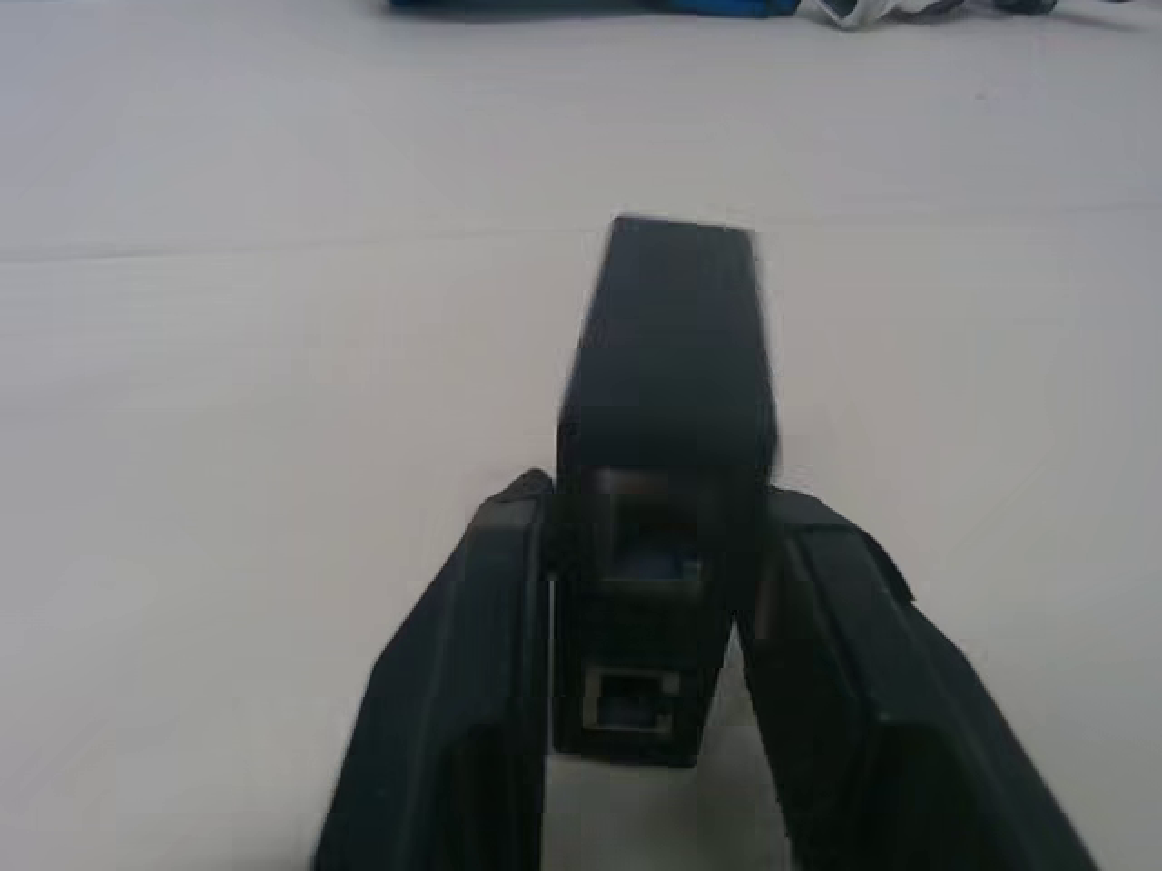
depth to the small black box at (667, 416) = 76 mm
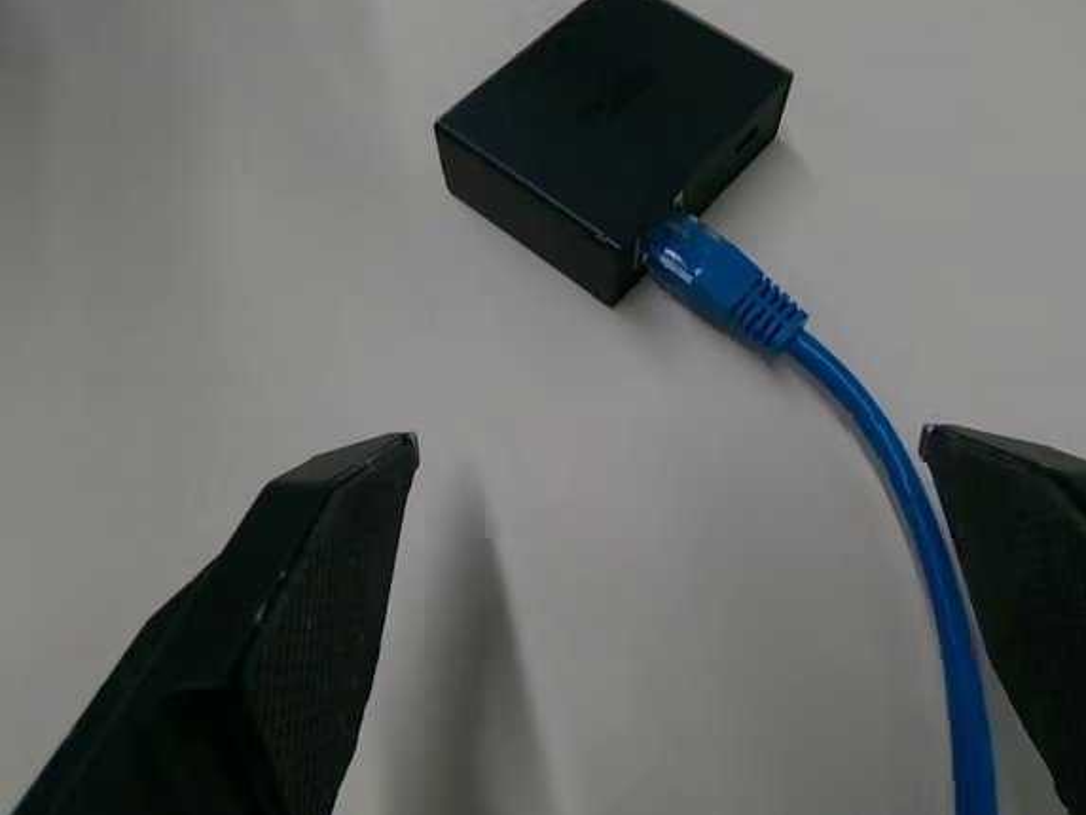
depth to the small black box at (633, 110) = 135 mm
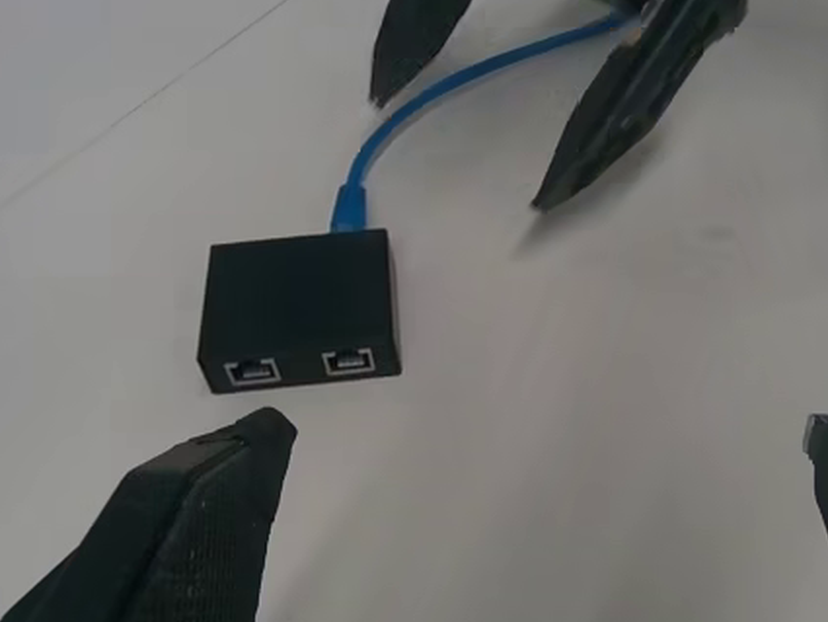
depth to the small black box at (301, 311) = 211 mm
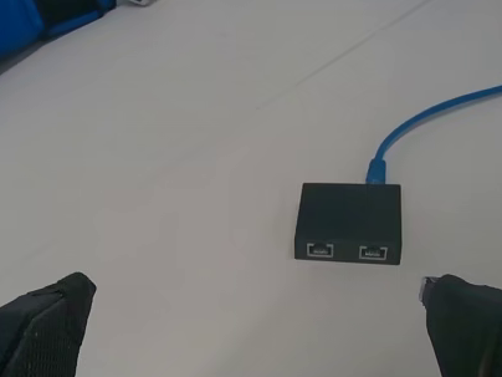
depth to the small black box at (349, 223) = 248 mm
